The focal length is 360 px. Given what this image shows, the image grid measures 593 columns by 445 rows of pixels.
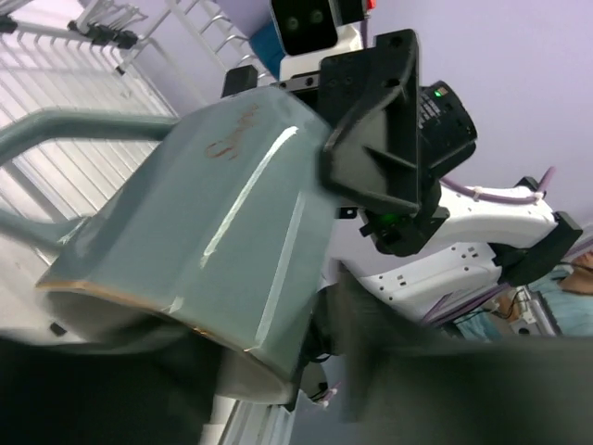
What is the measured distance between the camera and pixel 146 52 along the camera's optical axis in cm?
74.3

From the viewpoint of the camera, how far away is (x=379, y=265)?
2.718 feet

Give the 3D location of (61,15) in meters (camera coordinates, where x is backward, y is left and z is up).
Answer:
(-0.596, 0.401, 0.350)

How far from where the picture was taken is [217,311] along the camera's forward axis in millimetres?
94

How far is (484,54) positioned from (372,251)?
442mm

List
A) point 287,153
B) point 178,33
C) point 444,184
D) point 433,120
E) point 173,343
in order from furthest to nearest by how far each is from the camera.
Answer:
point 178,33
point 444,184
point 433,120
point 287,153
point 173,343

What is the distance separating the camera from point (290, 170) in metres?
0.13

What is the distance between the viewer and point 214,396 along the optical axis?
0.12 m

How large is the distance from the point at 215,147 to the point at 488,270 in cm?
44.9

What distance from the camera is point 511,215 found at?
0.39 metres

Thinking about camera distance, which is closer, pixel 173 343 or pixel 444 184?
pixel 173 343

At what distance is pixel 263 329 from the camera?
0.333 feet

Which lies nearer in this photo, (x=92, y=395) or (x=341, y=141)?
(x=92, y=395)

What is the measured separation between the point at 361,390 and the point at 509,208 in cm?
37.5

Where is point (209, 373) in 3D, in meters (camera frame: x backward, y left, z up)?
(-0.107, 0.027, -0.044)

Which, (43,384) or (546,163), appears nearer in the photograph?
(43,384)

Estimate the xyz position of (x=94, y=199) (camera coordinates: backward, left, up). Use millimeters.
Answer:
(-438, 254, 31)

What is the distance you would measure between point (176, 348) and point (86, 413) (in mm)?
28

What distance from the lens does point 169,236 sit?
0.10 meters

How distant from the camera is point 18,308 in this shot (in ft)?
1.00

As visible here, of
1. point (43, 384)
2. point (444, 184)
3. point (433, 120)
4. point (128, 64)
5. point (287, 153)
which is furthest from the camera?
point (128, 64)

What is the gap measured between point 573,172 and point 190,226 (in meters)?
0.81

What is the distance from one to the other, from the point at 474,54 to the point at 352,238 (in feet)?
1.41
